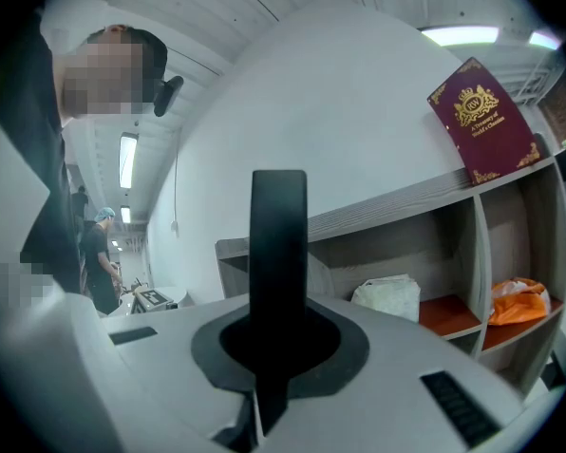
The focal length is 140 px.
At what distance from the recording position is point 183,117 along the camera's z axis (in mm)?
1342

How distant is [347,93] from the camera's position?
326 millimetres

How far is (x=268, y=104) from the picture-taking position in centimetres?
52.5

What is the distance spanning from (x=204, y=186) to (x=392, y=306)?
3.441 ft

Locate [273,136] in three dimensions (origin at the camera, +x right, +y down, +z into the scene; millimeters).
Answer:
(-37, -351, 501)

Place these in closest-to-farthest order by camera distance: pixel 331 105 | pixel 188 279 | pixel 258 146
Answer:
pixel 331 105 < pixel 258 146 < pixel 188 279

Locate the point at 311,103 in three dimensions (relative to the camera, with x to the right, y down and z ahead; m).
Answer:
(0.098, -0.431, 0.399)

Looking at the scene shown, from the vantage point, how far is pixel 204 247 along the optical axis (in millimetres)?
859

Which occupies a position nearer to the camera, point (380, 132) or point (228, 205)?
point (380, 132)

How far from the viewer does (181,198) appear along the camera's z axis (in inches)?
45.85

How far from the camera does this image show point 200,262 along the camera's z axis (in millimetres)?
904

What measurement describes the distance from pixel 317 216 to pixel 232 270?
35.2 centimetres

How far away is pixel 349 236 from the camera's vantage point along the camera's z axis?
1.136ft

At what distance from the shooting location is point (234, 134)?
67.2 centimetres

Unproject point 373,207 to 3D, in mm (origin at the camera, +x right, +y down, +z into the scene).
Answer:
(201, -42, 284)

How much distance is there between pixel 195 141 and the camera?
1051mm

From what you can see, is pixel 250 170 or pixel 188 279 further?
pixel 188 279

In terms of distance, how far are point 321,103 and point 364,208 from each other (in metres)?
0.38

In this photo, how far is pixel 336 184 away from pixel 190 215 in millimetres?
1081

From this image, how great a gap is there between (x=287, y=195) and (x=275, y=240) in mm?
24

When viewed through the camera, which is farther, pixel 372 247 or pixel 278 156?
pixel 278 156

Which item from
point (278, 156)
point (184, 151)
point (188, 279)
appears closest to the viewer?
point (278, 156)

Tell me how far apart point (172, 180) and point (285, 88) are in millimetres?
1667
